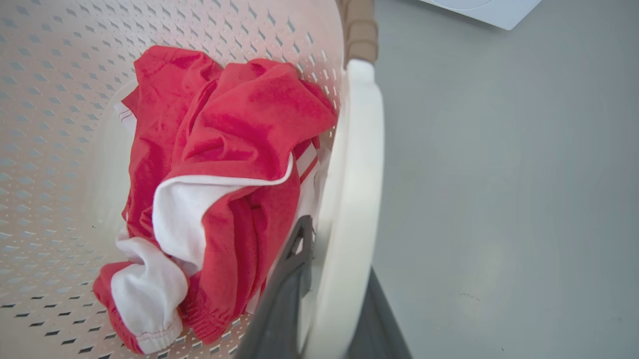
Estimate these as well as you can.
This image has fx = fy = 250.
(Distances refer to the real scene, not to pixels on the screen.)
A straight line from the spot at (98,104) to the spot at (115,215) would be 10.9 cm long.
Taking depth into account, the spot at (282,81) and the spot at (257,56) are 4.4 cm apart.
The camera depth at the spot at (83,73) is 19.2 cm.
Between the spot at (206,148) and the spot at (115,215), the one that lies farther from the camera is the spot at (115,215).
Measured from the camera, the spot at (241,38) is 14.9 cm away.
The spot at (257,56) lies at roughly 15.5 cm from the camera.
